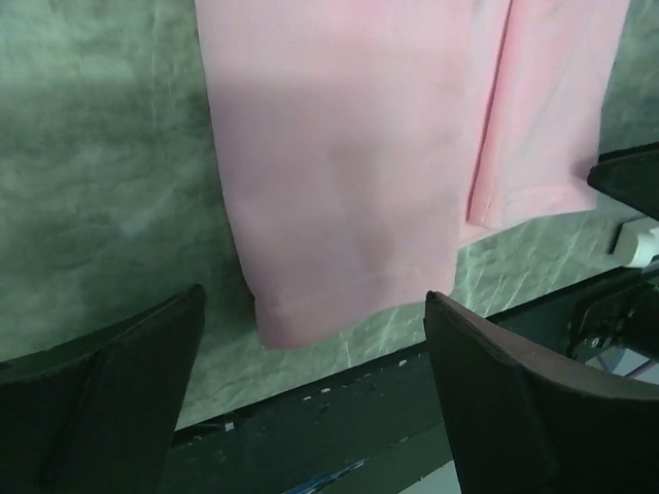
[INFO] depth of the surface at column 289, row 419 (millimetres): 200
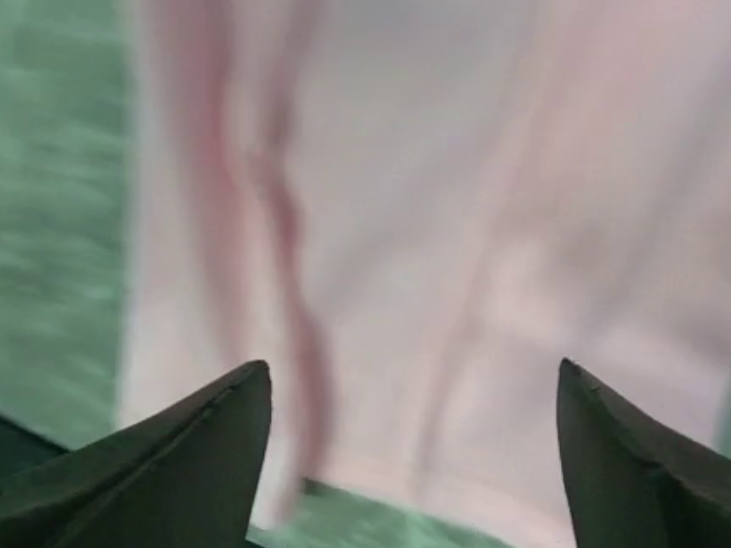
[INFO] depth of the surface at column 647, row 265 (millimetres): 211
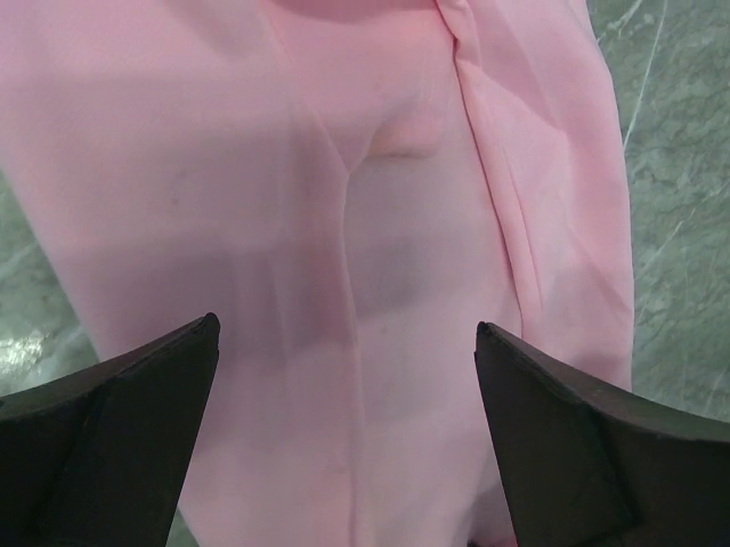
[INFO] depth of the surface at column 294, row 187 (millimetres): 174
